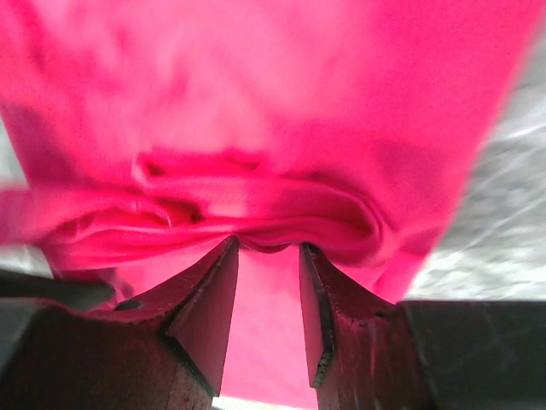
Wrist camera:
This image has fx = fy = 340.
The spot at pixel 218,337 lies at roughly 4.3 in from the camera.
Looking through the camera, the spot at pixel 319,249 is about 5.1 in away.
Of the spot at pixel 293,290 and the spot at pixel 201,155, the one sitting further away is the spot at pixel 293,290.
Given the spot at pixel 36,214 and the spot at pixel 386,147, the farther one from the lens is the spot at pixel 36,214.
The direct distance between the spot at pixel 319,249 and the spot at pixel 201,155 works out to 2.4 in.
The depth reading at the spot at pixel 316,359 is 3.4 in.
